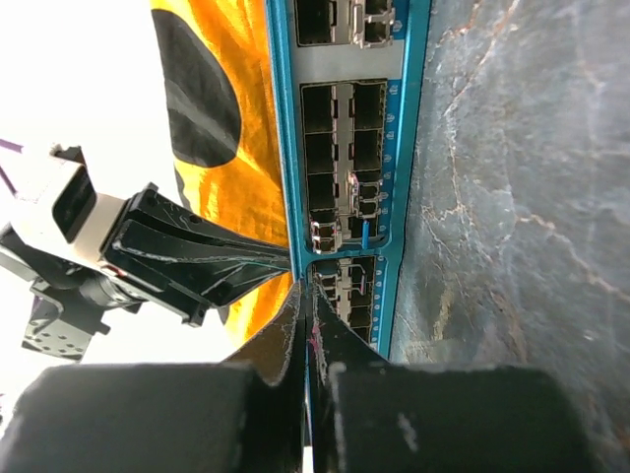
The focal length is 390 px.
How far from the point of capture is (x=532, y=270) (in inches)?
2.51

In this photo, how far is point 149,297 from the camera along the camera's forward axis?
287 mm

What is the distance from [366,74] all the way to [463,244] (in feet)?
0.176

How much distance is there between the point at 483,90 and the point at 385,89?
39 millimetres

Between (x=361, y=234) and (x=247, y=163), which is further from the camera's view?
(x=247, y=163)

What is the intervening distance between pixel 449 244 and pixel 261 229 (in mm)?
376

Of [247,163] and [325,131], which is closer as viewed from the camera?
[325,131]

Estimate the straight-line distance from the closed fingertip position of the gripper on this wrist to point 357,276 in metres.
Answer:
0.020

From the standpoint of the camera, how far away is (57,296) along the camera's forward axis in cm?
34.4

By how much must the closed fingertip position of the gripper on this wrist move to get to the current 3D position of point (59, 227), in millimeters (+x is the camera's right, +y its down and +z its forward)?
(-154, -27, 86)

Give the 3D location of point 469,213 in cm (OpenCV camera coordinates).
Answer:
(3.5, -0.5, 8.7)

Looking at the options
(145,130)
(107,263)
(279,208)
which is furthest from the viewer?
(145,130)

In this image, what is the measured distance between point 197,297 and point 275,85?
22.3cm

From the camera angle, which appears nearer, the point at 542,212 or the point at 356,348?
the point at 542,212

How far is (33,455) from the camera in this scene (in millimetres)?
30

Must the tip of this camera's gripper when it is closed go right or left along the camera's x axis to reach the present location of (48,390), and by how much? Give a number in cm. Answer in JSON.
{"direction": "left", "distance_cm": 2.1}

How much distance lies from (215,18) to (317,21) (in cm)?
30.5

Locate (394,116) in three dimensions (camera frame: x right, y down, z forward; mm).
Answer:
(24, -36, 115)

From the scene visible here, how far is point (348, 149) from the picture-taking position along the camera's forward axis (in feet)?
0.392

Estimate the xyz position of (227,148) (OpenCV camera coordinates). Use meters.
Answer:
(-0.093, -0.097, 0.417)

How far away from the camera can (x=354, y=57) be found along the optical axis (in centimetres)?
10.3

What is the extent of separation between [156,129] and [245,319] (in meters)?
0.391

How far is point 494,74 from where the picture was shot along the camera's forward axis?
7.1 centimetres

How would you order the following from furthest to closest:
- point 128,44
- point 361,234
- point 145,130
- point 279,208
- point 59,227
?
point 145,130
point 128,44
point 279,208
point 59,227
point 361,234

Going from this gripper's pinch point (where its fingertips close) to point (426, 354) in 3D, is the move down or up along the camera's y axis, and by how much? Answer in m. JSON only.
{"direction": "down", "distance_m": 0.018}

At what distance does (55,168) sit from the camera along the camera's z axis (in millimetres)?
235

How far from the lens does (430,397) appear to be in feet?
0.107
